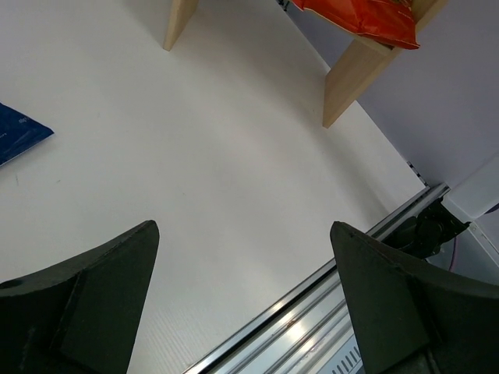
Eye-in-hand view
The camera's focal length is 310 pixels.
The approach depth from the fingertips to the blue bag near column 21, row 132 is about 228 millimeters.
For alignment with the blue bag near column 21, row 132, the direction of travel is left.
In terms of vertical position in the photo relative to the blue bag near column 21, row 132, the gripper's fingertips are further down.
